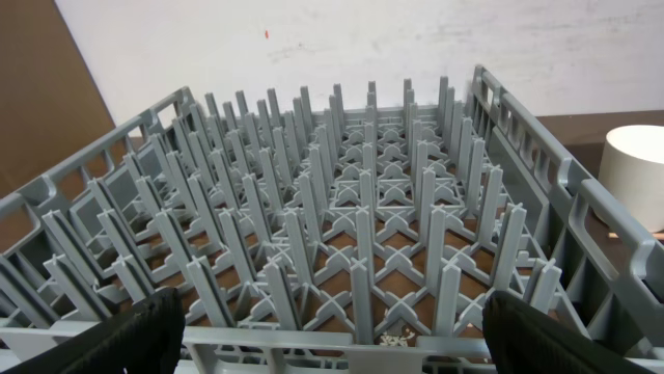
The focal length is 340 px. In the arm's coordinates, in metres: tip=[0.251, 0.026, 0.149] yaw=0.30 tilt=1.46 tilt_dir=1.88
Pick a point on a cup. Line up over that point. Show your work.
Cup: pixel (633, 156)
Spot straight below the gripper: below the picture
Error right in the picture ≈ 0.242 m
Error up in the picture ≈ 0.186 m
Picture right, in the arm's axes = (cos(yaw), sin(yaw)) = (cos(0.30), sin(0.30)) = (0.955, 0.296)
Picture up, in the arm's axes = (-sin(yaw), cos(yaw)) = (-0.296, 0.955)
Move = error right * picture right + error up * picture up = 0.242 * (0.955, 0.296) + 0.186 * (-0.296, 0.955) = (0.176, 0.249) m
Goal = tip + move = (0.251, 0.026) + (0.176, 0.249) = (0.427, 0.275) m
Length of the move = sqrt(0.176^2 + 0.249^2) = 0.305 m
Lined up before moving (within 0.02 m)? 0.305 >= 0.02, so no
